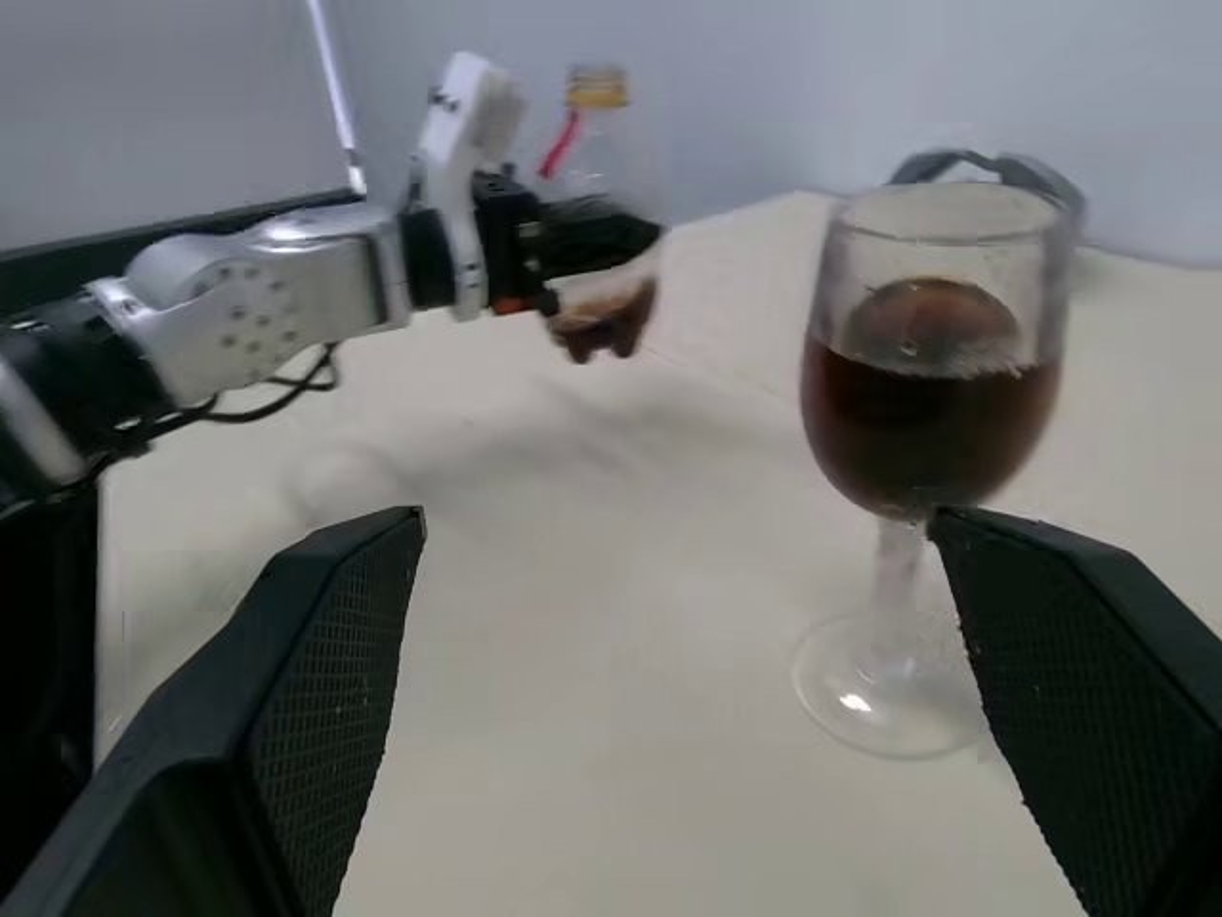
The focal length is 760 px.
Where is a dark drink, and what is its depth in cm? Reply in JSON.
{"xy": [923, 411], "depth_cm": 18.2}
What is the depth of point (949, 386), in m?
0.18
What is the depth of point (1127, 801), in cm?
6.6
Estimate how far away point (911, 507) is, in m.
0.20
